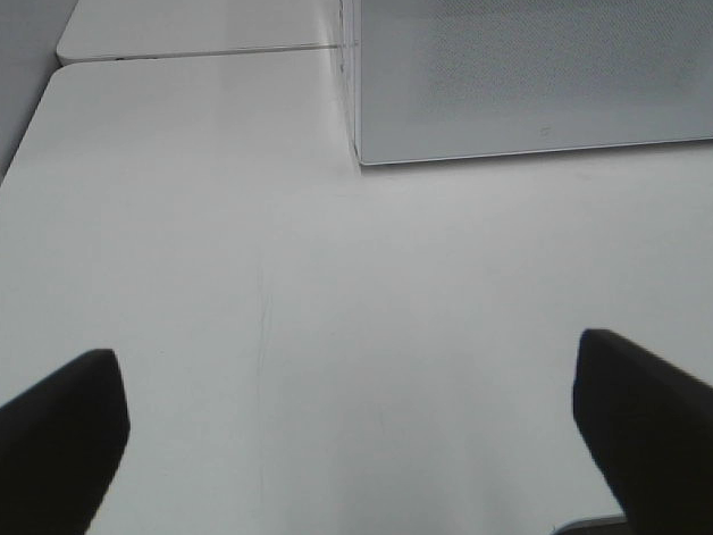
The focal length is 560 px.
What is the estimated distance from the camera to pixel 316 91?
2.032ft

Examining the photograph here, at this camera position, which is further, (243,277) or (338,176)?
(338,176)

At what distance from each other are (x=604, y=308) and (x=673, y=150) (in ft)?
0.697

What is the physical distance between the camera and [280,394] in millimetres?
391

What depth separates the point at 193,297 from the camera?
1.461 feet

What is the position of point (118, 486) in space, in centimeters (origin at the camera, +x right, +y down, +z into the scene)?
(-14.7, 13.5, 35.5)

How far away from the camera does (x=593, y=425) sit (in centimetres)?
11.8

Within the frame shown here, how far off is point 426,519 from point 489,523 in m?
0.037

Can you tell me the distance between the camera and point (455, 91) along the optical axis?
46.2 centimetres

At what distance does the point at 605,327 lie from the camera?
41.7cm

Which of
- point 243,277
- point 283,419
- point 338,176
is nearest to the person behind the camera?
point 283,419

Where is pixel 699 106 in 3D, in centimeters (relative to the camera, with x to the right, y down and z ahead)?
(30.3, -14.3, 49.6)

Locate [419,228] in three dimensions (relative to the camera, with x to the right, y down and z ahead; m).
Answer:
(0.055, -0.034, 0.486)

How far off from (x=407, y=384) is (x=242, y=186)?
249mm

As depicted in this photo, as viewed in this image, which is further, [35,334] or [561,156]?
[561,156]

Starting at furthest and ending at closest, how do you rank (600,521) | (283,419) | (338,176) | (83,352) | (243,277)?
(338,176)
(243,277)
(83,352)
(283,419)
(600,521)

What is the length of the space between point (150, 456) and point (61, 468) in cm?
29.3

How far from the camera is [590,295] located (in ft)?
1.426

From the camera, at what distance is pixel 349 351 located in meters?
0.411

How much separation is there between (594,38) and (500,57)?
2.88 inches

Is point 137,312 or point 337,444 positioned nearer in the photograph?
point 337,444

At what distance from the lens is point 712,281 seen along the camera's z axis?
441 millimetres

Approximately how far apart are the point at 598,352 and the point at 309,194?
422mm
